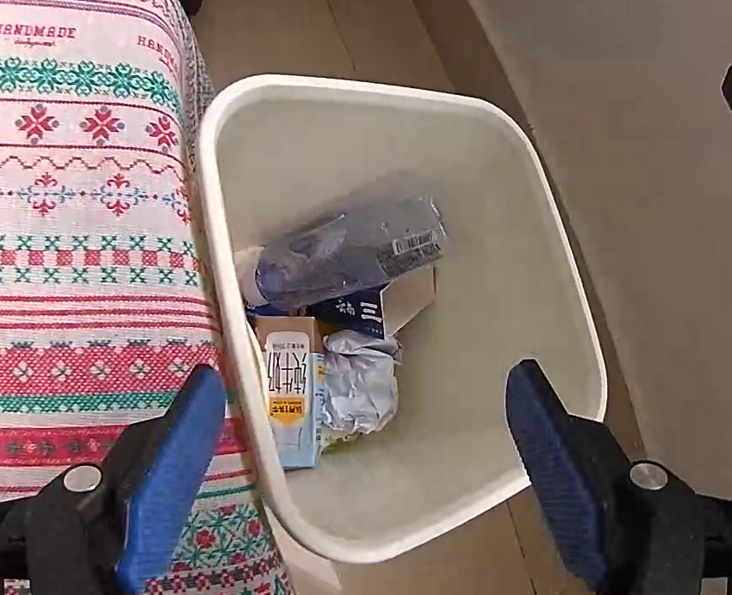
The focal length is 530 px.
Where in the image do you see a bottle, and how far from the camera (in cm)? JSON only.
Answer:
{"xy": [351, 249], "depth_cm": 37.6}

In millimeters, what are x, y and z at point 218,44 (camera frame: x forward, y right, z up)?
(534, -169, 283)

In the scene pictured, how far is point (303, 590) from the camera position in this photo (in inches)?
17.28

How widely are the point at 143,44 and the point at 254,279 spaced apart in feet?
0.778

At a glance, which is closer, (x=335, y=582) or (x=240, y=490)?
(x=240, y=490)

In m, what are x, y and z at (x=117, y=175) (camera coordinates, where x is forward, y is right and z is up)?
(0.192, -0.101, 0.047)

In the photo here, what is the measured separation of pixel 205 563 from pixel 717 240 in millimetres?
560

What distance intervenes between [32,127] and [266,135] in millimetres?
125

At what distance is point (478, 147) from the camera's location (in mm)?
336

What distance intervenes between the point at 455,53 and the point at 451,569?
0.677m

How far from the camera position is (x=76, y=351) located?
17.2cm

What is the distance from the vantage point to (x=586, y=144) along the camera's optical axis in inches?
23.06

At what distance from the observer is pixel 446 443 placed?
374 mm

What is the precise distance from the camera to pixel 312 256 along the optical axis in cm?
39.8

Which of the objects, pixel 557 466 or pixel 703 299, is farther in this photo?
pixel 703 299

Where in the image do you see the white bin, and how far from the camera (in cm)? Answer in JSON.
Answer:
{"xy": [557, 223], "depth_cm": 31.9}

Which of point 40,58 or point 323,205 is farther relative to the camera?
point 323,205

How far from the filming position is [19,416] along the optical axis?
15.7cm

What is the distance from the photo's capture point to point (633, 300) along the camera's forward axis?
0.585m
